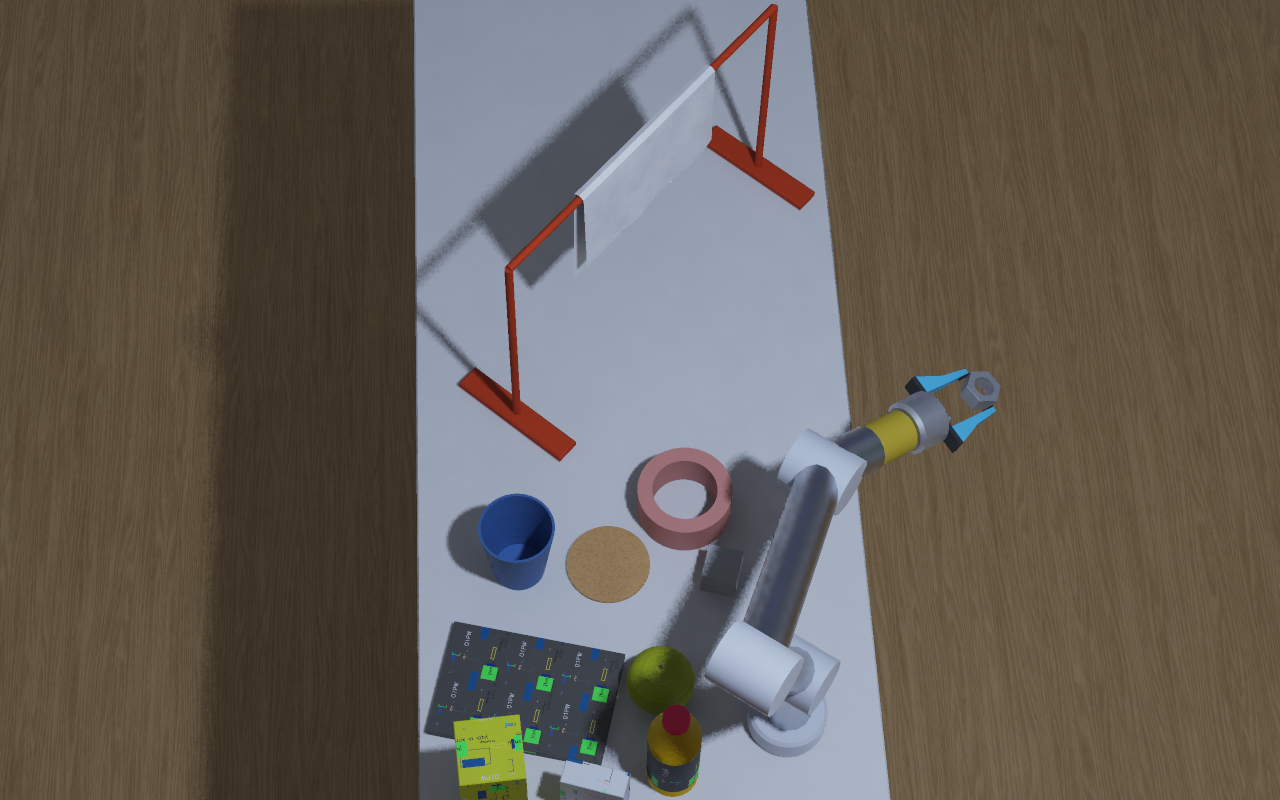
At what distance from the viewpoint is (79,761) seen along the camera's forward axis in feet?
12.21

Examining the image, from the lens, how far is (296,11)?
4.42 metres

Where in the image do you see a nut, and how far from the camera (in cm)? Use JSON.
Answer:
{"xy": [974, 396], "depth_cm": 276.3}

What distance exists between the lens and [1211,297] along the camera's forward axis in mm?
4158

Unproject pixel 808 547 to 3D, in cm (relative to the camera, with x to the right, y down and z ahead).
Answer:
(17.3, 15.2, 251.7)

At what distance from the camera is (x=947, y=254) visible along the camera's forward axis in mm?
4192

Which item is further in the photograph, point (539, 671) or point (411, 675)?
point (411, 675)

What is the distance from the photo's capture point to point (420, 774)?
107.18 inches

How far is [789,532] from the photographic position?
252.8 centimetres

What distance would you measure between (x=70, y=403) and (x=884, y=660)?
1.39 m

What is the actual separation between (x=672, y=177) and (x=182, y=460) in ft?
4.60

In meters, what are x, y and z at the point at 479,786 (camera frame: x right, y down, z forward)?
(-0.166, 0.400, 2.532)

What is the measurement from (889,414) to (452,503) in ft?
1.77

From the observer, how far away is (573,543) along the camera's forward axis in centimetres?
285.9

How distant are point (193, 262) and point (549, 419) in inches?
55.23

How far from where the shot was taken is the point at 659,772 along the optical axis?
8.729ft

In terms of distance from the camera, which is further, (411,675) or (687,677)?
(411,675)

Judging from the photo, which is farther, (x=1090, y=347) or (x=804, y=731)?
(x=1090, y=347)
